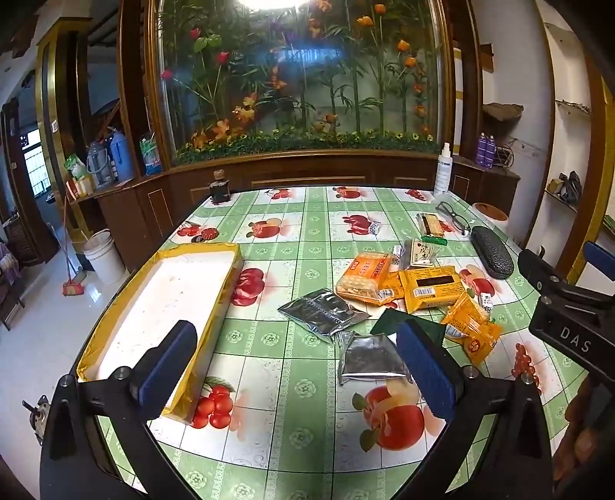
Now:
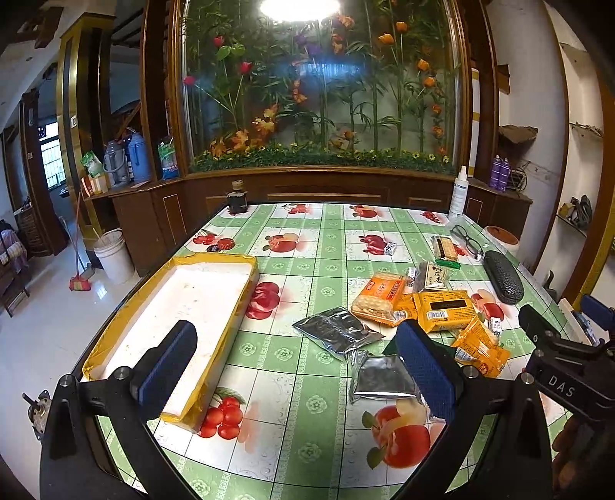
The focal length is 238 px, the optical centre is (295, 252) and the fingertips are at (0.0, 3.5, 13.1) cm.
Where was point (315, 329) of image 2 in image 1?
[300, 312]
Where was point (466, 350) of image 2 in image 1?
[456, 327]
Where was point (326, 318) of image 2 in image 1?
[311, 300]
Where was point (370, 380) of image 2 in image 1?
[358, 361]
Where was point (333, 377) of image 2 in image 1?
[321, 359]
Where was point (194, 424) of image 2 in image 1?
[185, 414]
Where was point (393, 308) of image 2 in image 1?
[378, 287]
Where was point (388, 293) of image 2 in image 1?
[372, 272]
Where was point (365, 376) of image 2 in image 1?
[353, 357]
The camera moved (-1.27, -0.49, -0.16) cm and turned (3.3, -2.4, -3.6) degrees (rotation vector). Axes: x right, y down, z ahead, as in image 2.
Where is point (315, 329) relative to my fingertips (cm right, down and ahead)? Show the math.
Same point in image 1: (300, 312)
Lens distortion: small
Corrected for the turn = (300, 312) rotated by (-3.3, 2.4, 3.6) degrees = (306, 327)
Parallax in x = 306 − 315 = -9 px, too small to triangulate
Depth ≈ 29.2 cm
Right of the camera ≈ 2.5 cm
Down from the camera ≈ 9.8 cm
Offset = (right, down, depth) − fingertips = (2.5, 9.8, 29.2) − (0.0, 3.5, 13.1) = (2.5, 6.3, 16.1) cm
Between the fingers? no
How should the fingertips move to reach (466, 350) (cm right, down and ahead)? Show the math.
Same point in image 1: (456, 327)
Lens distortion: too large to triangulate
Depth ≈ 22.8 cm
Right of the camera ≈ 22.1 cm
Down from the camera ≈ 12.7 cm
Offset = (right, down, depth) − fingertips = (22.1, 12.7, 22.8) − (0.0, 3.5, 13.1) = (22.1, 9.2, 9.7) cm
Between the fingers? no
